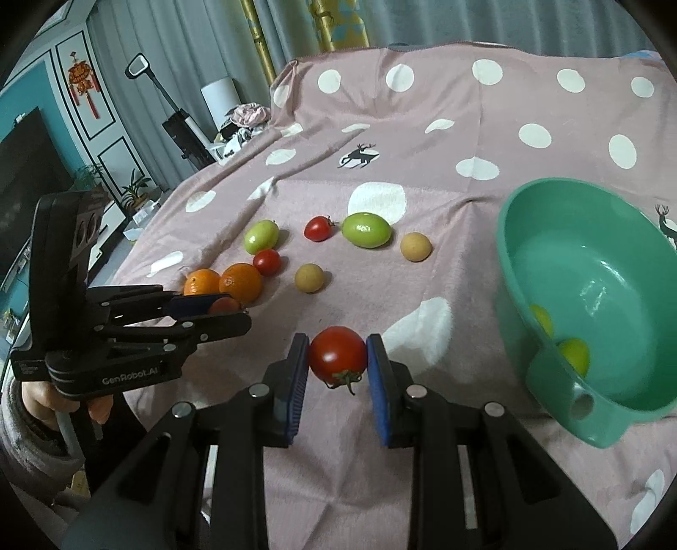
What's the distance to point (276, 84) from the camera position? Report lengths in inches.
around 22.7 inches
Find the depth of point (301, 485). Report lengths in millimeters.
around 103 millimeters
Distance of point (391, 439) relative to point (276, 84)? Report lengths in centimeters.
around 81.1 centimeters
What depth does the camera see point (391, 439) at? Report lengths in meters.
around 0.063 meters
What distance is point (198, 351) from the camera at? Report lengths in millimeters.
around 223 millimeters
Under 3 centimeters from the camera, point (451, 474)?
no
